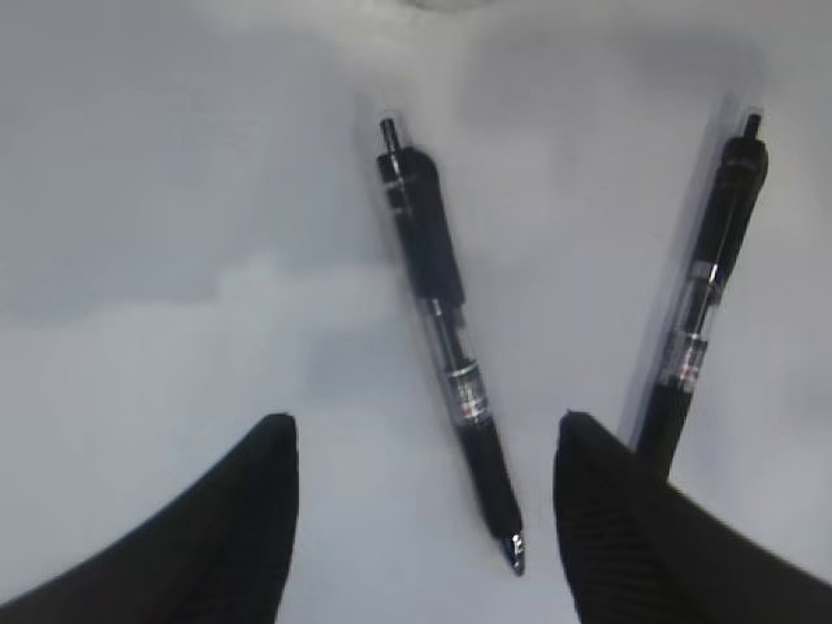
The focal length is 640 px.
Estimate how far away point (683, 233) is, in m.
0.215
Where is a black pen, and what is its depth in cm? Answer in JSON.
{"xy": [406, 168], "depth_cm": 17.8}
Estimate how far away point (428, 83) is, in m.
0.184
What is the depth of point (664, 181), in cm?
21.1
